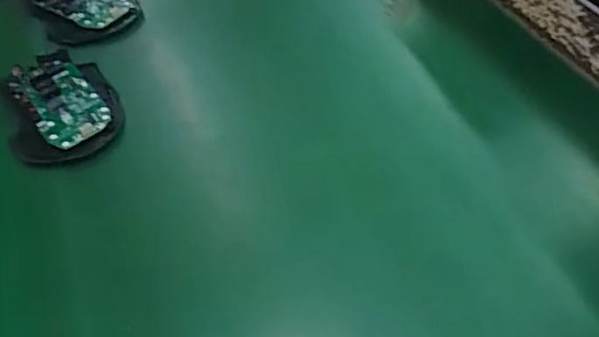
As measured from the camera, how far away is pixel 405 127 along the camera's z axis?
60.7 cm

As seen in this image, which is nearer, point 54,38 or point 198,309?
point 54,38

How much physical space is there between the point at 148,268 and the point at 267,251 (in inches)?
6.89

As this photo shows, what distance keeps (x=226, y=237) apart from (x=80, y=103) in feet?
1.33

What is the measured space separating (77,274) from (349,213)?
1.323 ft

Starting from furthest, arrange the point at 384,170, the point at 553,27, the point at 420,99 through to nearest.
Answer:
1. the point at 384,170
2. the point at 420,99
3. the point at 553,27

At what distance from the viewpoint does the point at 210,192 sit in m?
0.76

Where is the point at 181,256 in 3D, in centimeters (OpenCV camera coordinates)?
(-16.9, 12.7, 81.1)

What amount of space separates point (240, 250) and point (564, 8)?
1.764 feet

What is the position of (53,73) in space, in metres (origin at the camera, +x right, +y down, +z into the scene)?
(-0.191, -0.074, 0.447)

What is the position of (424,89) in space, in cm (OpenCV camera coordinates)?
(12.4, -7.8, 55.0)

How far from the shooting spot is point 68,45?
1.624 feet

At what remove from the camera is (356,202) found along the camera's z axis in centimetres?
72.5

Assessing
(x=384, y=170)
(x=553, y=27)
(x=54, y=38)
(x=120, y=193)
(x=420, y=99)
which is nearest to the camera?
(x=553, y=27)

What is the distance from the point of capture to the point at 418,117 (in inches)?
23.19

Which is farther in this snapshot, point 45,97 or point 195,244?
point 195,244

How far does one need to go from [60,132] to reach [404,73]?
12.64 inches

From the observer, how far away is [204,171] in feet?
2.40

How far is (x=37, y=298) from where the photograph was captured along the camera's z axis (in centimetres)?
84.2

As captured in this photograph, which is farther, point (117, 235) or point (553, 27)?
point (117, 235)

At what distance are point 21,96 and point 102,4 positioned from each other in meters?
0.14

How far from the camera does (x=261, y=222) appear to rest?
2.548ft

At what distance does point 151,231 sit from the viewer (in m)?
0.79
